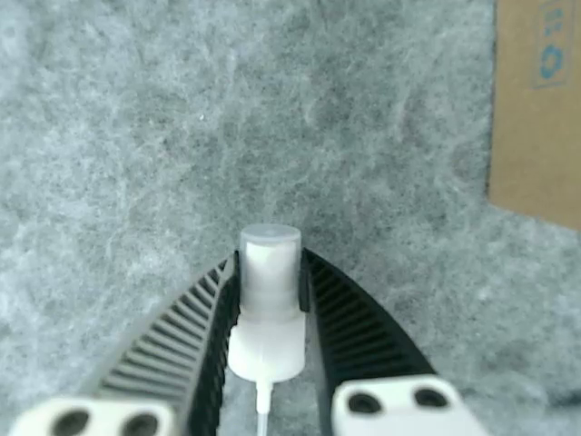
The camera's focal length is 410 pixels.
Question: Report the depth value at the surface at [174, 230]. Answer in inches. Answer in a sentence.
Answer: The surface at [174, 230] lies at roughly 4.8 inches from the camera.

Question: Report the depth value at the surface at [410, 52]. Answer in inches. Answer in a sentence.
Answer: The surface at [410, 52] lies at roughly 4.5 inches from the camera.

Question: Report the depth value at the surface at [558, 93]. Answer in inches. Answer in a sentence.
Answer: The surface at [558, 93] lies at roughly 3.5 inches from the camera.

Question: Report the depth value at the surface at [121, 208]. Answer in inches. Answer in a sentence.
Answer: The surface at [121, 208] lies at roughly 4.7 inches from the camera.

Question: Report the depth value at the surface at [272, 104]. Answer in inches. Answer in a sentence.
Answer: The surface at [272, 104] lies at roughly 4.5 inches from the camera.

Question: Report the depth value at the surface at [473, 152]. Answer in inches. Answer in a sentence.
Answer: The surface at [473, 152] lies at roughly 4.7 inches from the camera.

